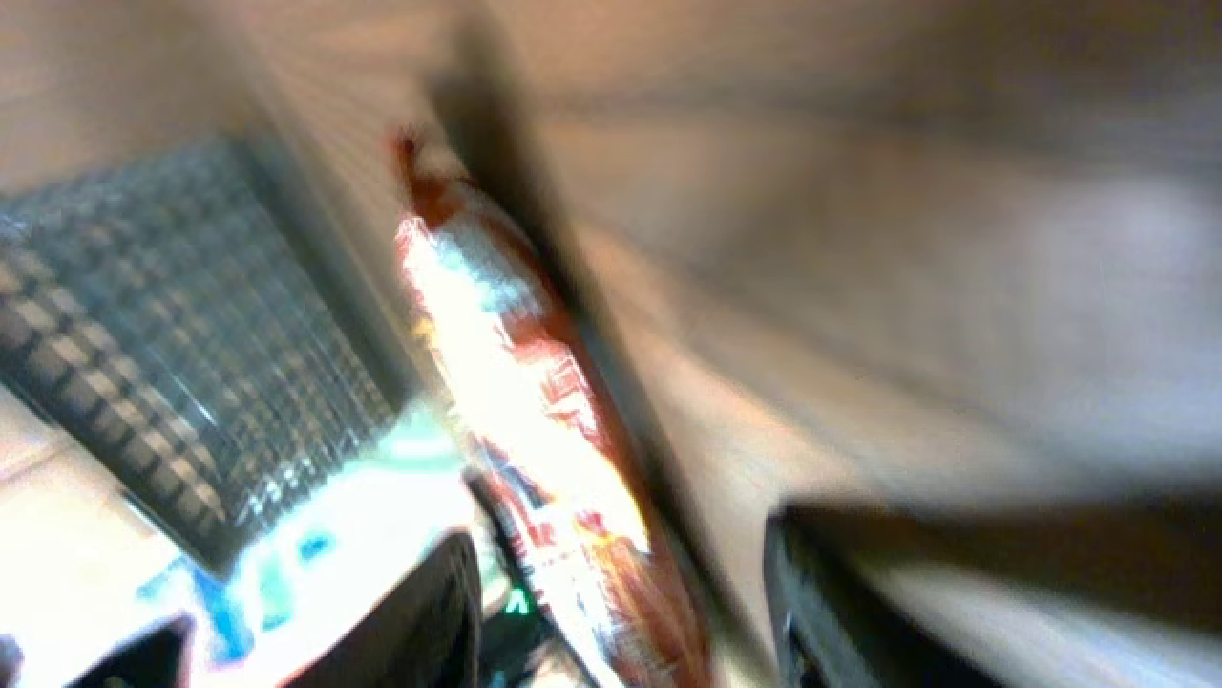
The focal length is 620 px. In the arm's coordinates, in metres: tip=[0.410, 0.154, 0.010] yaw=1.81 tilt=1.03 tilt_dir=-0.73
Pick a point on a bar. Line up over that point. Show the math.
Bar: at (512, 390)
Where the gripper would land: (717, 485)
Gap right in the image ≈ -0.038 m
Gap up in the image ≈ -0.002 m
Image right, in the arm's axes = (cos(yaw), sin(yaw)) = (cos(1.81), sin(1.81)) = (-0.237, 0.972)
Image up, in the arm's axes = (-sin(yaw), cos(yaw)) = (-0.972, -0.237)
Move = gap right * image right + gap up * image up = -0.038 * (-0.237, 0.972) + (-0.002) * (-0.972, -0.237) = (0.011, -0.036) m
Target = tip + move = (0.410, 0.154) + (0.011, -0.036) = (0.421, 0.118) m
Length of the move = sqrt(0.011^2 + (-0.036)^2) = 0.038 m
Lined up before the move (within 0.02 m)? 0.038 >= 0.02, so no
